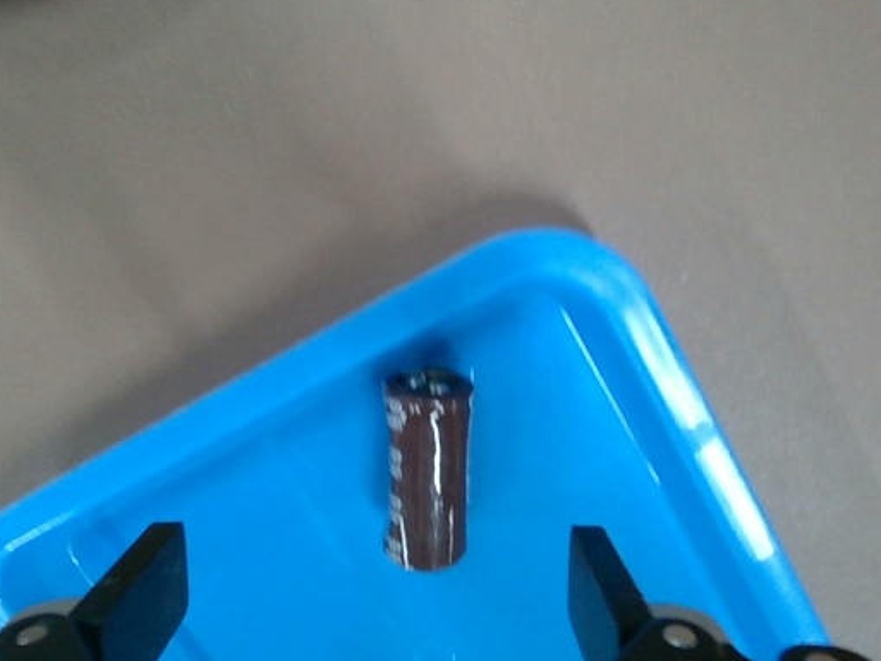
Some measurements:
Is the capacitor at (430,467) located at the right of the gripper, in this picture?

Yes

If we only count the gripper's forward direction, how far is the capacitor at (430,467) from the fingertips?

About 48 mm along the axis.

